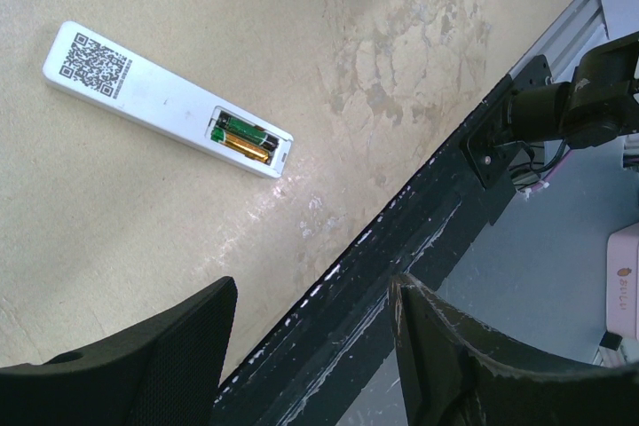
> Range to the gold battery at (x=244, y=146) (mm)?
263 mm
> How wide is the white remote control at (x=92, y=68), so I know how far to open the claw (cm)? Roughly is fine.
4 cm
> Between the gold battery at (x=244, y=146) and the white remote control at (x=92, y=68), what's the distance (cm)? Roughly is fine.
10 cm
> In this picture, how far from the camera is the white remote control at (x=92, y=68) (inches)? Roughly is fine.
8 in
